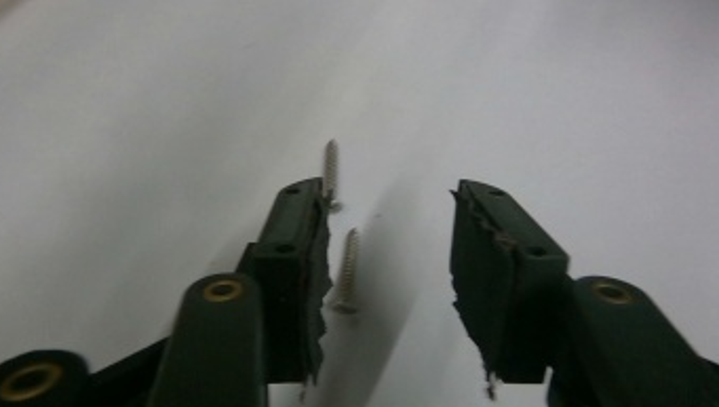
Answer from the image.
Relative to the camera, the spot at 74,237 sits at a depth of 12 cm.
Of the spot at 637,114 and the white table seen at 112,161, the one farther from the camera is the spot at 637,114.
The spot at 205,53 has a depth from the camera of 15 cm.
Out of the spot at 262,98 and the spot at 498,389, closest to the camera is the spot at 498,389.
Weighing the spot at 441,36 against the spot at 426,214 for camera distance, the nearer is the spot at 426,214.
